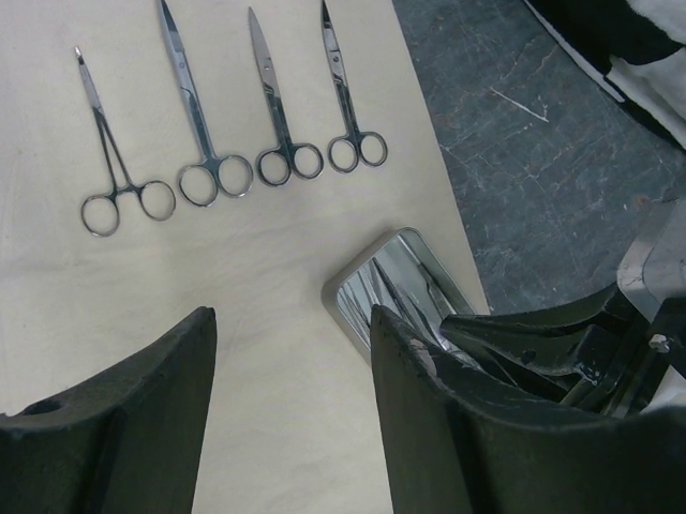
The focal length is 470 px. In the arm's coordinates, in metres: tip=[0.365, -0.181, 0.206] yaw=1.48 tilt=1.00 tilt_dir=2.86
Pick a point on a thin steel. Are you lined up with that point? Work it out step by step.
Thin steel: at (134, 187)
Spot straight below the gripper: (218, 309)
Offset right in the picture ≈ -0.059 m
Offset up in the picture ≈ 0.083 m
Picture right, in the arm's axes = (cos(yaw), sin(yaw)) = (cos(1.48), sin(1.48)) = (0.091, 0.996)
Picture up, in the arm's axes = (-sin(yaw), cos(yaw)) = (-0.996, 0.091)
Move = offset right · picture right + offset up · picture up = -0.059 · (0.091, 0.996) + 0.083 · (-0.996, 0.091) = (-0.088, -0.051) m
New position = tip + move = (0.365, -0.181) + (-0.088, -0.051) = (0.277, -0.232) m
Distance to move = √((-0.088)² + (-0.051)²) = 0.102 m
Lined up (within 0.02 m)? 0.102 ≥ 0.02, so no
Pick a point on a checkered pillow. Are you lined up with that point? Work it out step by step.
Checkered pillow: at (658, 48)
Spot straight below the gripper: (218, 309)
Offset right in the picture ≈ 0.344 m
Offset up in the picture ≈ 0.208 m
Picture right, in the arm's axes = (cos(yaw), sin(yaw)) = (cos(1.48), sin(1.48)) = (0.091, 0.996)
Picture up, in the arm's axes = (-sin(yaw), cos(yaw)) = (-0.996, 0.091)
Move = offset right · picture right + offset up · picture up = 0.344 · (0.091, 0.996) + 0.208 · (-0.996, 0.091) = (-0.176, 0.362) m
New position = tip + move = (0.365, -0.181) + (-0.176, 0.362) = (0.189, 0.181) m
Distance to move = √((-0.176)² + 0.362²) = 0.403 m
Lined up (within 0.02 m)? 0.403 ≥ 0.02, so no
